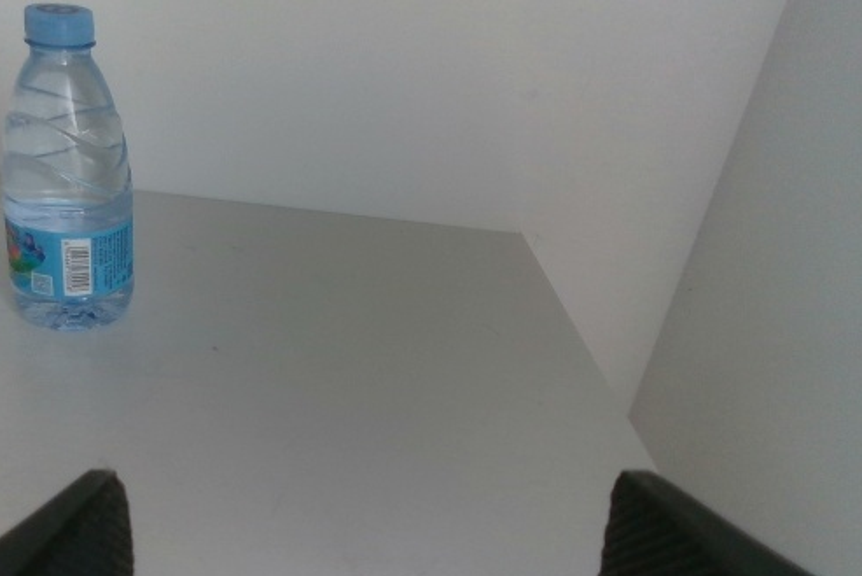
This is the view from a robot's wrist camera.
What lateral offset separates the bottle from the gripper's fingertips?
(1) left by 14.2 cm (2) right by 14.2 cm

(1)

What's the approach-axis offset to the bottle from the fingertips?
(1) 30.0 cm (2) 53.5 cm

(1)

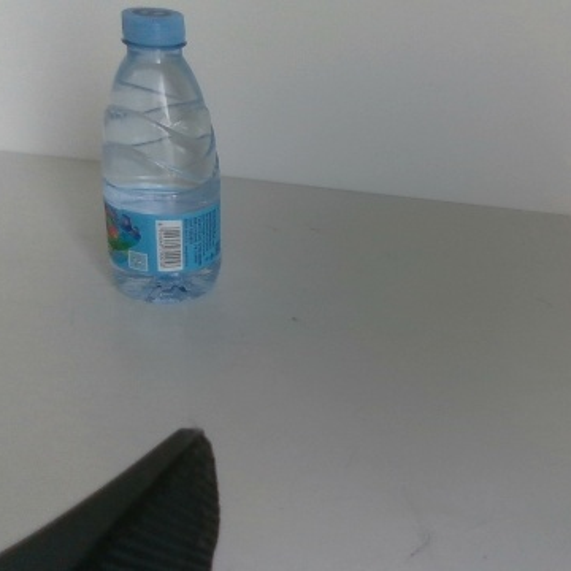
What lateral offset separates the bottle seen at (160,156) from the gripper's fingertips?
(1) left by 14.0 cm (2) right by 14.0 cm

(1)

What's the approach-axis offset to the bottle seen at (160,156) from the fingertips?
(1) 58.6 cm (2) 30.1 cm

(2)

